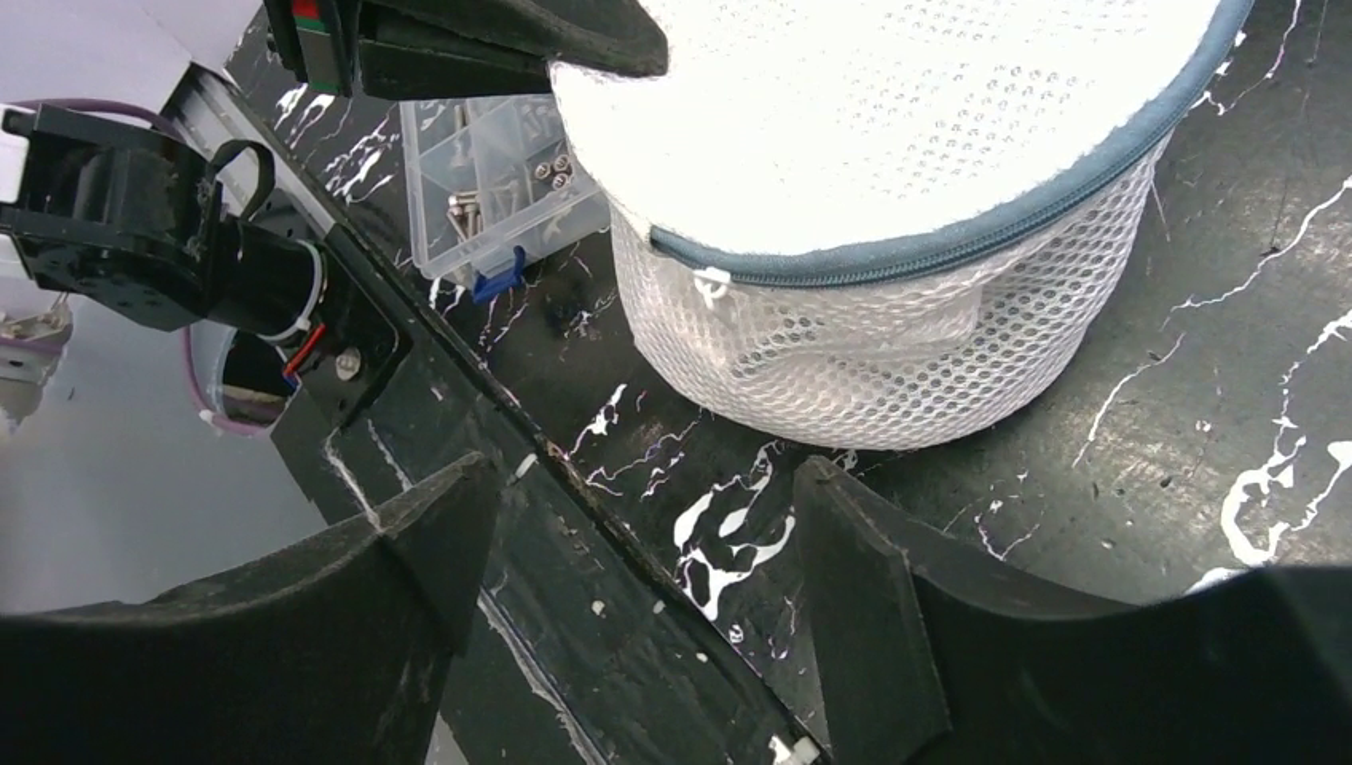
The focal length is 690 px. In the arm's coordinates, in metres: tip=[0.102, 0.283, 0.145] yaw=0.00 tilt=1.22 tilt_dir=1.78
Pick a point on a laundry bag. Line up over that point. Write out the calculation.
Laundry bag: pixel (876, 168)
Spot straight below the gripper: (823, 523)
Gap right in the image ≈ 0.055 m
Gap up in the image ≈ 0.061 m
Image right, in the arm's axes = (cos(yaw), sin(yaw)) = (cos(0.00), sin(0.00)) = (1.000, 0.000)
Image up, in the arm's axes = (-sin(yaw), cos(yaw)) = (0.000, 1.000)
Move = gap right × image right + gap up × image up = 0.055 × (1.000, 0.000) + 0.061 × (0.000, 1.000) = (0.055, 0.061) m
Target = tip + move = (0.102, 0.283) + (0.055, 0.061) = (0.157, 0.344) m
Distance to move = √(0.055² + 0.061²) = 0.082 m
Lined up to begin with (within 0.02 m)? 0.082 ≥ 0.02, so no
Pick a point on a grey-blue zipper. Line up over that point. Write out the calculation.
Grey-blue zipper: pixel (917, 255)
Spot straight below the gripper: (823, 523)
Gap right in the image ≈ 0.062 m
Gap up in the image ≈ 0.036 m
Image right, in the arm's axes = (cos(yaw), sin(yaw)) = (cos(0.00), sin(0.00)) = (1.000, 0.000)
Image up, in the arm's axes = (-sin(yaw), cos(yaw)) = (0.000, 1.000)
Move = gap right × image right + gap up × image up = 0.062 × (1.000, 0.000) + 0.036 × (0.000, 1.000) = (0.062, 0.036) m
Target = tip + move = (0.102, 0.283) + (0.062, 0.036) = (0.164, 0.319) m
Distance to move = √(0.062² + 0.036²) = 0.072 m
Lined up to begin with (within 0.02 m)? 0.072 ≥ 0.02, so no
